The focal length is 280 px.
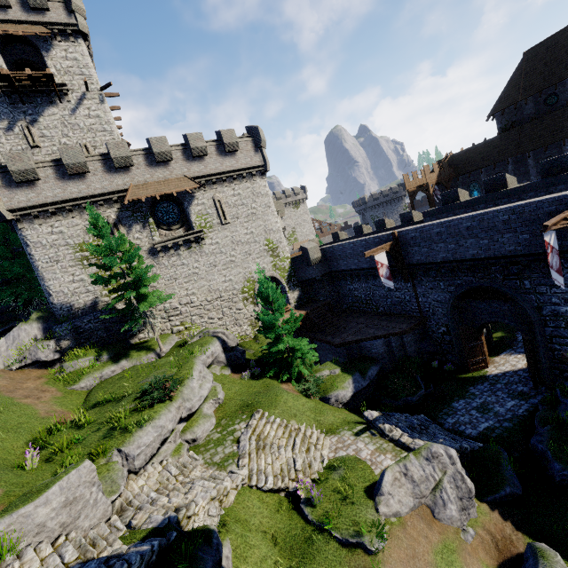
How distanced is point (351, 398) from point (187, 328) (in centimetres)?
1383

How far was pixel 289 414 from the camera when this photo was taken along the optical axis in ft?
49.8

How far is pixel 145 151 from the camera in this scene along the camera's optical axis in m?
22.5

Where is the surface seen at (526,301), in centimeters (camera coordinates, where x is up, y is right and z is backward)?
(-97, 1355, -1585)

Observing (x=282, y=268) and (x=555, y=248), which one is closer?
(x=555, y=248)

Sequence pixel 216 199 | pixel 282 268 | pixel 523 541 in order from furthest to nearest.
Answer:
pixel 282 268 > pixel 216 199 > pixel 523 541

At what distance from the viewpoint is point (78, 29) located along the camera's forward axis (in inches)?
985

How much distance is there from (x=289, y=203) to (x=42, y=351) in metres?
55.0

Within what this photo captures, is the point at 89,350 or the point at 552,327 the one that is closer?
the point at 552,327

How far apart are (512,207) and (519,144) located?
2730 cm

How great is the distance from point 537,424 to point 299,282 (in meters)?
20.3

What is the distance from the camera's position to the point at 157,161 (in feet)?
74.4

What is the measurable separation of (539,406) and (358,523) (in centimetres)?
1216

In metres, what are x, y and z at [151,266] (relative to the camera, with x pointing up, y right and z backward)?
(1.14, -8.71, -18.64)

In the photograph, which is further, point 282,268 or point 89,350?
point 282,268

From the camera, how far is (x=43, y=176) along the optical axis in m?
19.5

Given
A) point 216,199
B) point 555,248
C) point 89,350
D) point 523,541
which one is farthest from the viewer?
point 216,199

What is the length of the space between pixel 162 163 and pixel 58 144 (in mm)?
10116

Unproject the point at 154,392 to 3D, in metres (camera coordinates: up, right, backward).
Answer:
(-5.27, -6.26, -13.76)

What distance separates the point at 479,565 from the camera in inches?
375

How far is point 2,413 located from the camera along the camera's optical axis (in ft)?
42.9

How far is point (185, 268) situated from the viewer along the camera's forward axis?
24.1 m

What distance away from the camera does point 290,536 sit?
973 cm
